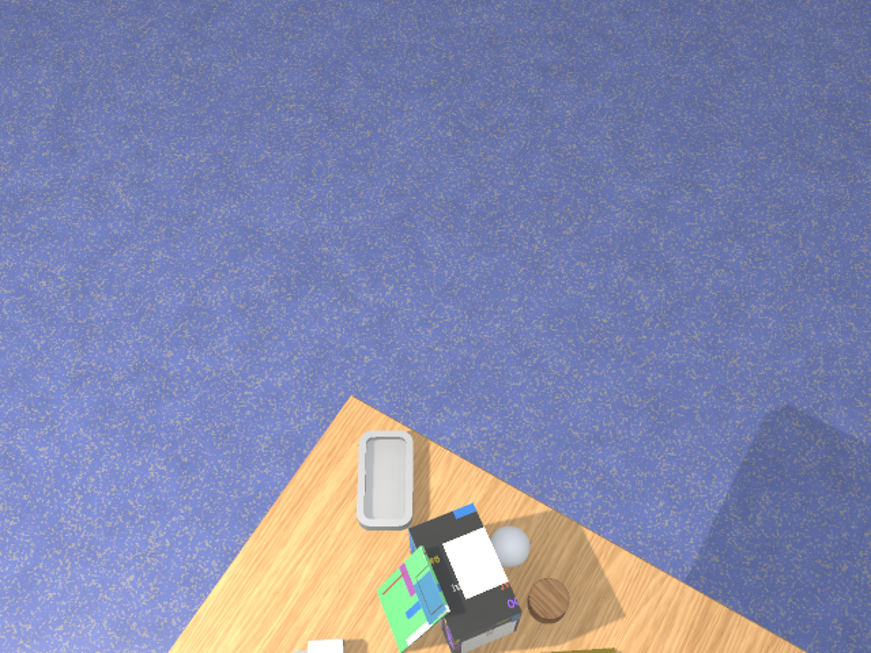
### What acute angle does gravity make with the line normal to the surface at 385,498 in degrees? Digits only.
0

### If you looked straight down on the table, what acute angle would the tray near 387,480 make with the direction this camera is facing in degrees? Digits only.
0

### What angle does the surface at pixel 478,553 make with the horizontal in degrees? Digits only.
0

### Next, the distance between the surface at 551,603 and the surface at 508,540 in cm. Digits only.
7.6

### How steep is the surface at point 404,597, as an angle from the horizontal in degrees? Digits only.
62

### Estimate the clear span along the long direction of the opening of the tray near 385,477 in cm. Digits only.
9.5

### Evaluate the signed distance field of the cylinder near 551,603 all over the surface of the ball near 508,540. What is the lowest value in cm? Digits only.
2.5

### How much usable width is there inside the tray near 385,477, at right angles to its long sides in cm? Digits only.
4.5

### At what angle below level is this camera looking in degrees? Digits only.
61

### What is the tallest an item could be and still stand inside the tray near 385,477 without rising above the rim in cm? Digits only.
0.8

